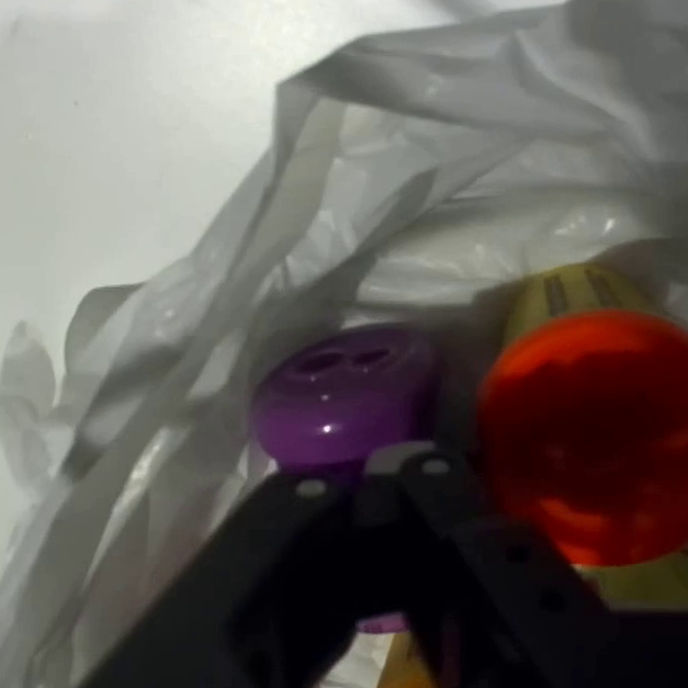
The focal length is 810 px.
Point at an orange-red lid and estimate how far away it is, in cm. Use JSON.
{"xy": [605, 406], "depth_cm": 14.4}
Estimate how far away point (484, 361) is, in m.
0.195
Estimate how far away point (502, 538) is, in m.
0.099
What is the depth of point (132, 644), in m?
0.088
